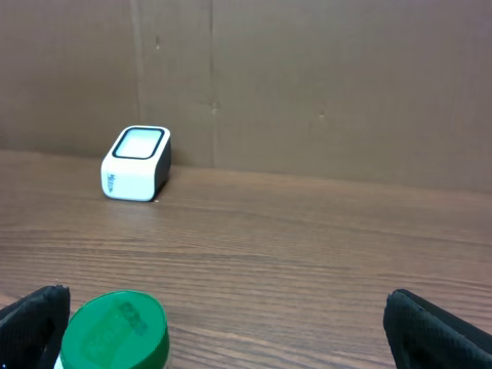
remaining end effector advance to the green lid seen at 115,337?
Approx. 7.4 centimeters
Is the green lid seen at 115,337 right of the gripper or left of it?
Left
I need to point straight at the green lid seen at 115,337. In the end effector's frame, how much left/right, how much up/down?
Left by 7.0 centimeters / down by 10.0 centimeters
